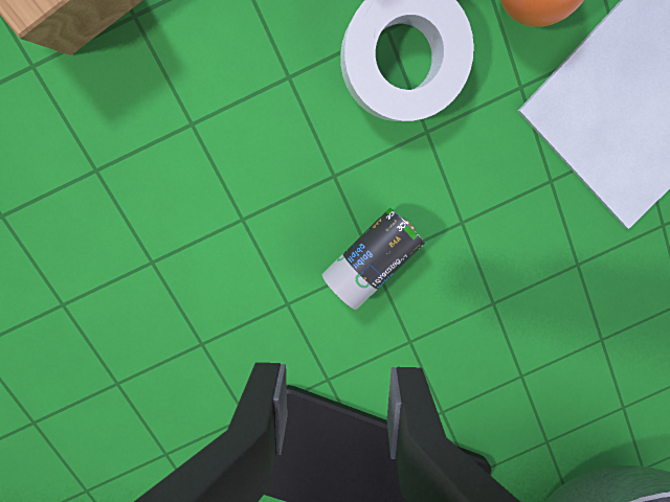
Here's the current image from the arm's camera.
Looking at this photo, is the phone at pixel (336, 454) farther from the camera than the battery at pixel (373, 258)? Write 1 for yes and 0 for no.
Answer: 1
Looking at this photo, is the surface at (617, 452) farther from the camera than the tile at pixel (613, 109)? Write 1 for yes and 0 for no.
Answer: 1
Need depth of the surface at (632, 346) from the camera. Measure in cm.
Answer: 28.4 centimetres.
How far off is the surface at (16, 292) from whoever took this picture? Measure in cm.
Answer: 24.1 centimetres.
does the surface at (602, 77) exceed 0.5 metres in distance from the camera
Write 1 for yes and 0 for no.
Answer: 0
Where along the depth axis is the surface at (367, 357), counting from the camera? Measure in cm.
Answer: 26.9 centimetres.
